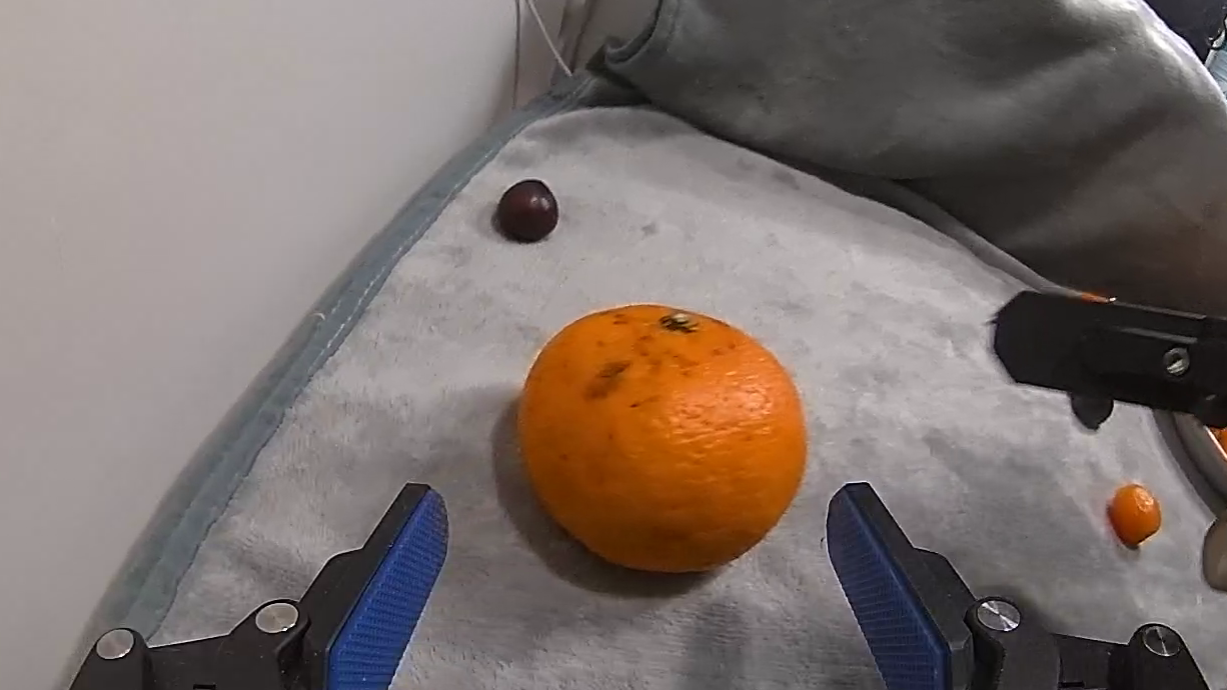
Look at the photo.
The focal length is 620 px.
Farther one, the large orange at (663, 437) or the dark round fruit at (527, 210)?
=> the dark round fruit
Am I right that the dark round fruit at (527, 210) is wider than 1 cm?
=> yes
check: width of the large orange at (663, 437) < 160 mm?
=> yes
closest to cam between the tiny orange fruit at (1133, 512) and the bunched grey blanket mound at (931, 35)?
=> the tiny orange fruit
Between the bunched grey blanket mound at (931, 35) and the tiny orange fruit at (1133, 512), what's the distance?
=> roughly 10.6 in
